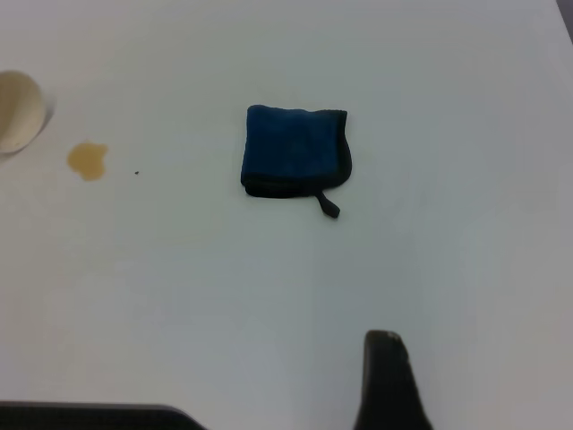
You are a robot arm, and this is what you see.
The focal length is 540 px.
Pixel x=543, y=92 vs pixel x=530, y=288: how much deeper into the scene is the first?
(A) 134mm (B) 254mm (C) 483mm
A
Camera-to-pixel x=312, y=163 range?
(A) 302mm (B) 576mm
B
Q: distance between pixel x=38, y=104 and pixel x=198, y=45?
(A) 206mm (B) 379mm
A
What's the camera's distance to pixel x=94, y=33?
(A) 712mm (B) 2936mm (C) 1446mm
A
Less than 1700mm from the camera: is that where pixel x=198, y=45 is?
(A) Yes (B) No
A
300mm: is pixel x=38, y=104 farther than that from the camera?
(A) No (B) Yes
B
